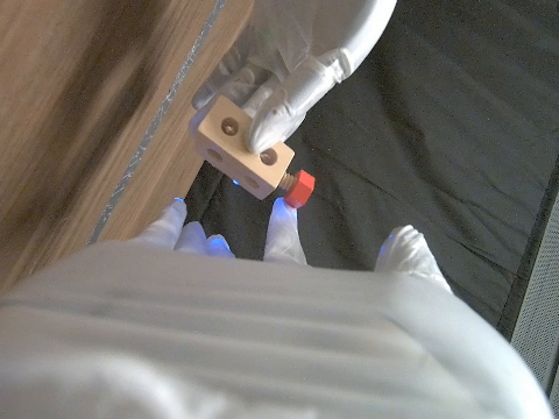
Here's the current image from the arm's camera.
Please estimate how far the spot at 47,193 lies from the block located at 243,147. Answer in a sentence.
A string stretched from the spot at 47,193 to the block located at 243,147 would measure 17.5 cm.
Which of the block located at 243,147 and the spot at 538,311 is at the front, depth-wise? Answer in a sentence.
Between the spot at 538,311 and the block located at 243,147, the nearer to the camera turns out to be the block located at 243,147.
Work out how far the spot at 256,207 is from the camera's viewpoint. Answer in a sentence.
The range from the camera to the spot at 256,207 is 59.4 cm.
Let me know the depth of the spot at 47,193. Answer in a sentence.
Along the camera's viewing axis, the spot at 47,193 is 20.1 cm out.
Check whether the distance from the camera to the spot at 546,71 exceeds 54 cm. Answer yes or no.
yes
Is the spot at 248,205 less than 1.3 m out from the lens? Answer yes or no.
yes
